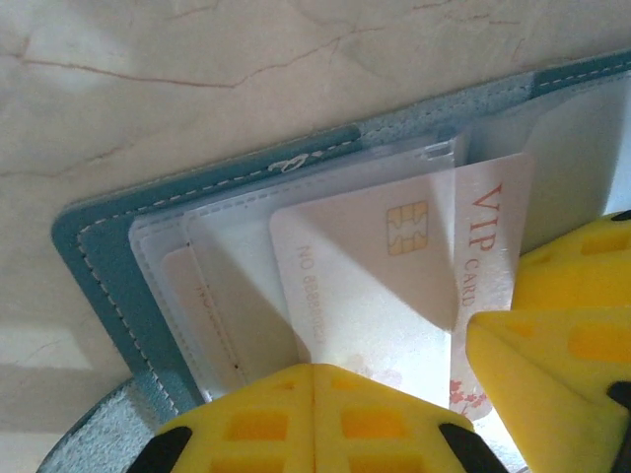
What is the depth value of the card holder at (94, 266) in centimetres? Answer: 7.0
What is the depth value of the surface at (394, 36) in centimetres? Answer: 7.3
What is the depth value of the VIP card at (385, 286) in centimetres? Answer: 8.4
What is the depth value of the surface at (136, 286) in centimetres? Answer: 7.3
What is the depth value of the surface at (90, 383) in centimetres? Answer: 8.3
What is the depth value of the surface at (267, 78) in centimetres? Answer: 6.8
